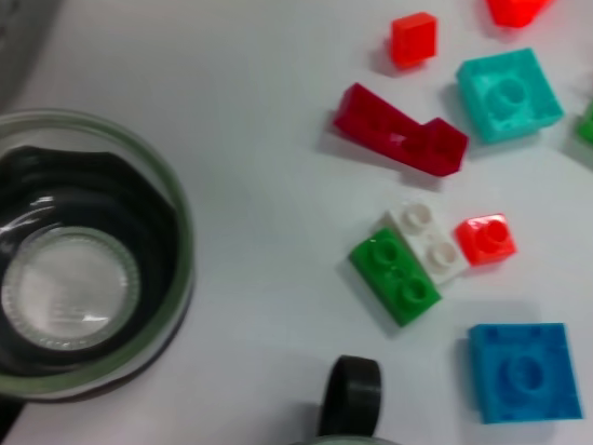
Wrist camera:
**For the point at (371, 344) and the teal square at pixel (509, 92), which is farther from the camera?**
The teal square at pixel (509, 92)

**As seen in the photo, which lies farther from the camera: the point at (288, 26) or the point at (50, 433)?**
The point at (288, 26)

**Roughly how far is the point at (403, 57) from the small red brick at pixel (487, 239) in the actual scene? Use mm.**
78 mm

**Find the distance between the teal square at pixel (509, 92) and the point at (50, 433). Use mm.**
202 mm

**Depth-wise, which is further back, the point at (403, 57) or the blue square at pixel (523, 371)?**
The point at (403, 57)

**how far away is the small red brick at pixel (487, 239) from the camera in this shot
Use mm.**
233 mm

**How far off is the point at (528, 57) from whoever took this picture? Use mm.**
260 mm

